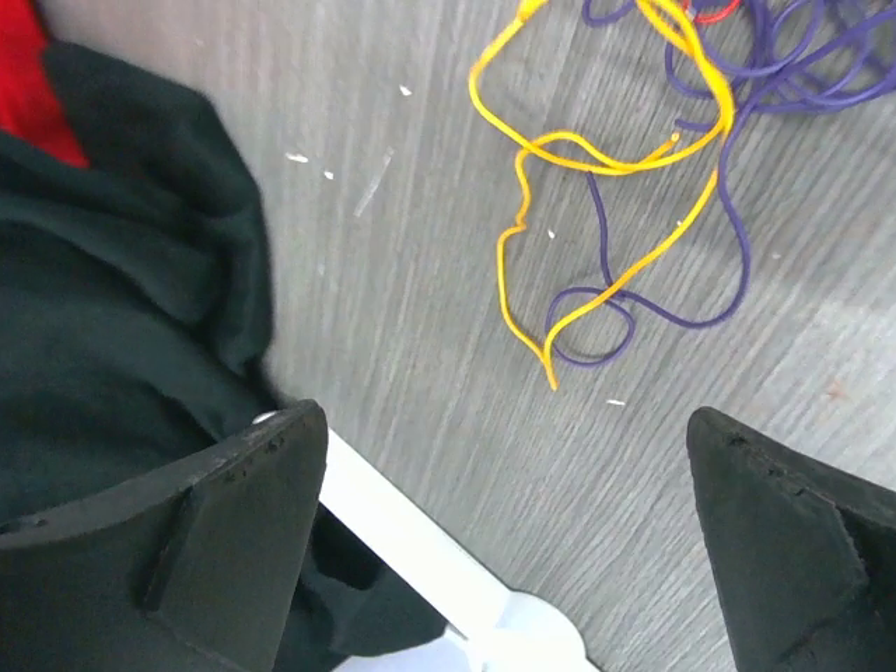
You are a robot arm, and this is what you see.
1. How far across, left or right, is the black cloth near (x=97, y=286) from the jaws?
17.5 cm left
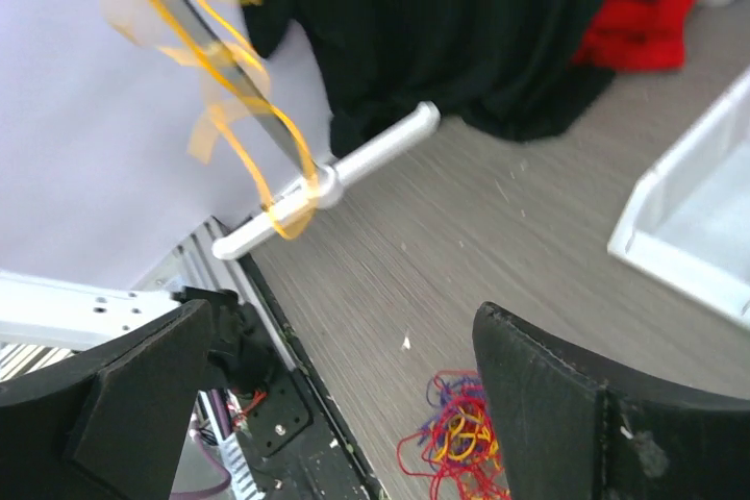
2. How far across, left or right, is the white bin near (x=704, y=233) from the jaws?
31.7 cm right
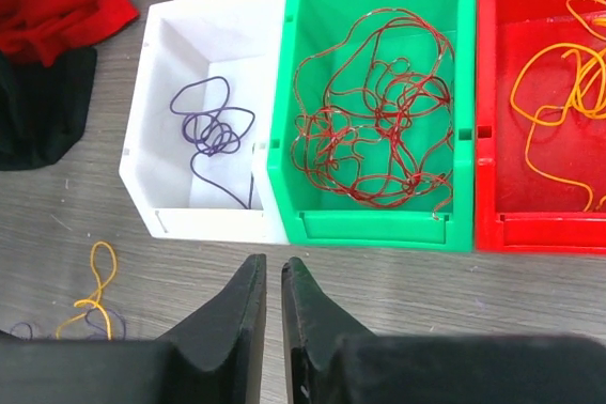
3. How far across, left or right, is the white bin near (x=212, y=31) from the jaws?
5.2 cm left
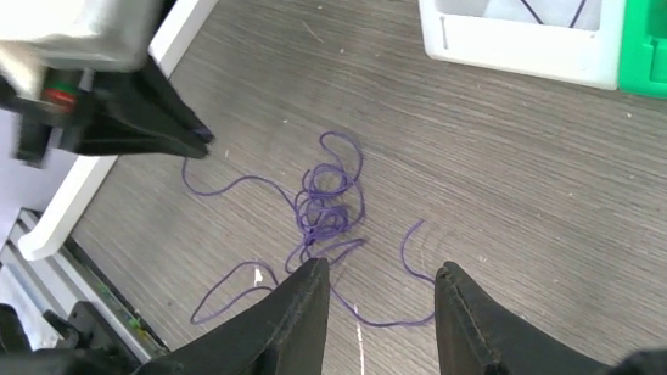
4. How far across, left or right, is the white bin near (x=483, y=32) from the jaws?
5.8 cm right
